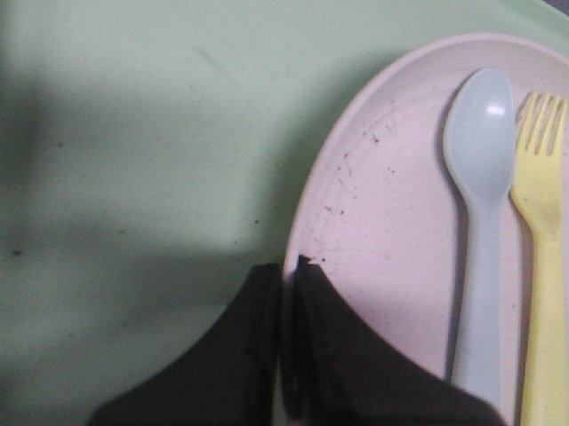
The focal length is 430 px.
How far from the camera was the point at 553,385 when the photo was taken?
179 millimetres

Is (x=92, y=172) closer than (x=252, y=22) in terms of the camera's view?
Yes

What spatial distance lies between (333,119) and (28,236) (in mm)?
109

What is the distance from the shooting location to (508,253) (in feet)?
0.611

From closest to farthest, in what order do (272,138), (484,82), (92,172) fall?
1. (92,172)
2. (272,138)
3. (484,82)

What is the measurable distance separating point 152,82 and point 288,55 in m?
0.054

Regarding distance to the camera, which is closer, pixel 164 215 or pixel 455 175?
pixel 164 215

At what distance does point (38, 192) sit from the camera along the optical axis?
0.111 meters

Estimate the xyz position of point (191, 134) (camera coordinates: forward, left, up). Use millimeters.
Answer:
(136, 29, 18)

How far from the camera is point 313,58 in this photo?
0.553 ft

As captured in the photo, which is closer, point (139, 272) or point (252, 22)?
point (139, 272)

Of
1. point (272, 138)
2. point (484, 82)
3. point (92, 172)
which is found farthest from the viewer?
point (484, 82)

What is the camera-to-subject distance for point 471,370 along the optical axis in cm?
16.2

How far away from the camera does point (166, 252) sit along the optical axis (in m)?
0.125

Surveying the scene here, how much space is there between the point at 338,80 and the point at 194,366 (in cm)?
13.2

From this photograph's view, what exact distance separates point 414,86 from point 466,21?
0.322 feet

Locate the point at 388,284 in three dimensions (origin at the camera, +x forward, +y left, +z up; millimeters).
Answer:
(154, -37, -32)

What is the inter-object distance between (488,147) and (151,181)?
5.08 inches

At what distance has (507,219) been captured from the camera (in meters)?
0.188

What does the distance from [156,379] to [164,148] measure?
79 millimetres

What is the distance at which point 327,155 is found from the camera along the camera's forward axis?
130 millimetres

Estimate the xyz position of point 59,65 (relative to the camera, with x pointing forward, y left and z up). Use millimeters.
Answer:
(119, 61, 35)

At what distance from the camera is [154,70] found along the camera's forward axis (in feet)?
0.439
